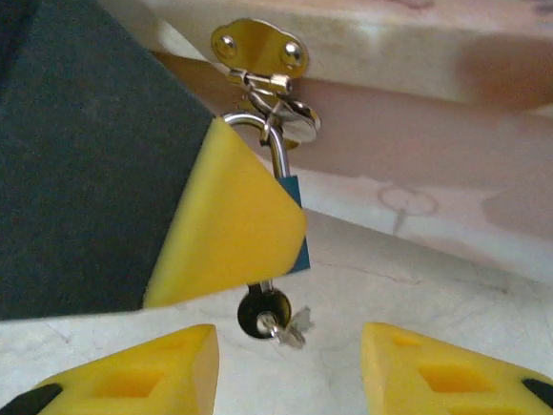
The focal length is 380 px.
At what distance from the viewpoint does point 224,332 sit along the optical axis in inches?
7.78

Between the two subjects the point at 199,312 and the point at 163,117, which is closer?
the point at 163,117

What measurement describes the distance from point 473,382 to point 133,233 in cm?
6.5

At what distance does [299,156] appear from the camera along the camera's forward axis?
117mm

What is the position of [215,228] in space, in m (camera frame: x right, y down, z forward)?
(-0.011, 0.004, 0.067)

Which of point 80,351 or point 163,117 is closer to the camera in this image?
point 163,117

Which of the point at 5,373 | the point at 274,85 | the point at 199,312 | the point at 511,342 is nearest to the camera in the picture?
the point at 274,85

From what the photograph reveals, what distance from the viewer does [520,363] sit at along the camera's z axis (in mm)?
157

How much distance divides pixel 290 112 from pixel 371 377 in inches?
2.56

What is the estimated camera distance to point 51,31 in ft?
0.172

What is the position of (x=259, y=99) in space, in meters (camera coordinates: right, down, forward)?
(-0.004, -0.027, 0.092)

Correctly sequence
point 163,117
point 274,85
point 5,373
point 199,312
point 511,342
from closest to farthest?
1. point 163,117
2. point 274,85
3. point 511,342
4. point 199,312
5. point 5,373

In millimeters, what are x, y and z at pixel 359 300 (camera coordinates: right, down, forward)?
(41, 45, 182)

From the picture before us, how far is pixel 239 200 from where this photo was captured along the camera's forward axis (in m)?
0.070

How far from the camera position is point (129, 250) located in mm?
61

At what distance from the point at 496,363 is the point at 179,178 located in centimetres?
6.6

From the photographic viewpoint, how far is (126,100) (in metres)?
0.058

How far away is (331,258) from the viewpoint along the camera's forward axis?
19.1 cm

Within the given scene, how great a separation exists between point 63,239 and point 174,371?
0.102ft

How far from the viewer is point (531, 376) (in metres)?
0.064

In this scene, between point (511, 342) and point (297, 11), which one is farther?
point (511, 342)

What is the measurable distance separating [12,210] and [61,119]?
0.048 feet
